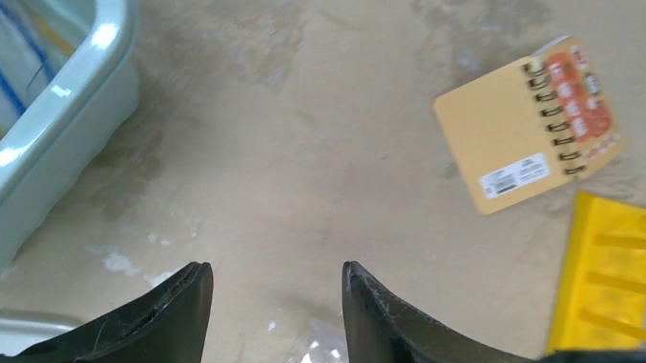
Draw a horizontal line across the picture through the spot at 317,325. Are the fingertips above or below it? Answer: Above.
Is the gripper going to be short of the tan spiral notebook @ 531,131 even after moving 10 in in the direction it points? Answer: No.
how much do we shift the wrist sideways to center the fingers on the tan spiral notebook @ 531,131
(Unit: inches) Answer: 7.5 in to the right.
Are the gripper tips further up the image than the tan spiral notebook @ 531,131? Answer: No.
